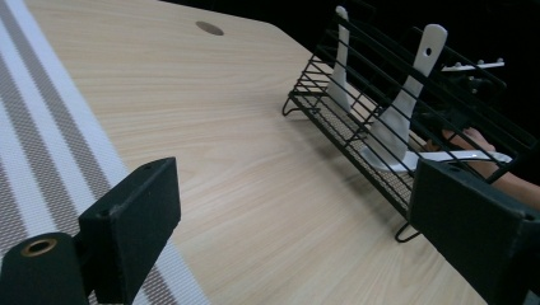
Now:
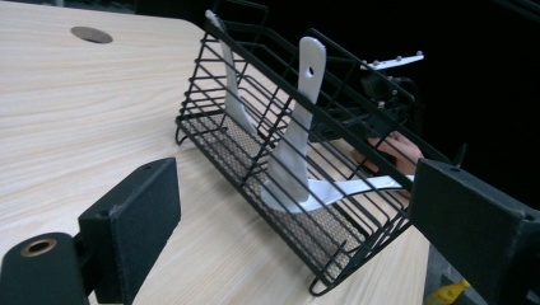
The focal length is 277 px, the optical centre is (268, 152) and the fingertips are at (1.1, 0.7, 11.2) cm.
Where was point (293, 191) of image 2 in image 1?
[396, 150]
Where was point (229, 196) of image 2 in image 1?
[327, 159]
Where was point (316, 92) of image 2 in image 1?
[429, 69]
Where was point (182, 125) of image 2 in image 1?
[295, 98]
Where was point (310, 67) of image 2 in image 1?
[428, 49]
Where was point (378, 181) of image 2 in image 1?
[461, 153]
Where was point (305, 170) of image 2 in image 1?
[406, 133]
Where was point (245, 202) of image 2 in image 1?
[342, 163]
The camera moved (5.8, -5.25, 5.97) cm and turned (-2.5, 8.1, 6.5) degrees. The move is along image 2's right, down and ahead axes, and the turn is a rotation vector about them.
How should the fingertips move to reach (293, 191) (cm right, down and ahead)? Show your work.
Match in image 1: (396, 150)
Lens distortion: small
With the camera's turn undone = (396, 150) rotated by (2.5, -8.1, -6.5) degrees = (350, 127)
Parallax in y = 127 - 191 = -64 px
Pixels from centre = 127 - 152 = -25 px
Depth = (focal length · move down - pixels from centre · move ahead) / parallax = (277 · (-5.25) - (-25) · 5.97) / (-64) = (-1454.25 - (-149.25)) / (-64) = -1305 / (-64) = 20.4 cm
Right of the camera = (x - centre x) · depth / focal length = (293 - 268) · 20.4 / 277 = 1.8 cm
Down from the camera = (y - centre y) · depth / focal length = (191 - 152) · 20.4 / 277 = 2.9 cm
Offset = (right, down, depth) - fingertips = (1.8, 2.9, 20.4) - (1.1, 0.7, 11.2) = (0.7, 2.2, 9.2) cm
Is that point where the fingertips would close? no
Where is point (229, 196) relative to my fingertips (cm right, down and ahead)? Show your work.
Match in image 1: (327, 159)
Lens distortion: small
With the camera's turn undone = (327, 159) rotated by (2.5, -8.1, -6.5) degrees = (287, 142)
Parallax in x = 287 - 229 = 58 px
Pixels from centre = 287 - 268 = 19 px
Depth = (focal length · move right - pixels from centre · move ahead) / parallax = (277 · 5.8 - 19 · 5.97) / 58 = (1606.6 - 113.43) / 58 = 1493.17 / 58 = 25.7 cm
Right of the camera = (x - centre x) · depth / focal length = (229 - 268) · 25.7 / 277 = -3.6 cm
Down from the camera = (y - centre y) · depth / focal length = (196 - 152) · 25.7 / 277 = 4.1 cm
Offset = (right, down, depth) - fingertips = (-3.6, 4.1, 25.7) - (1.1, 0.7, 11.2) = (-4.7, 3.4, 14.5) cm
Is that point where the fingertips would close? no
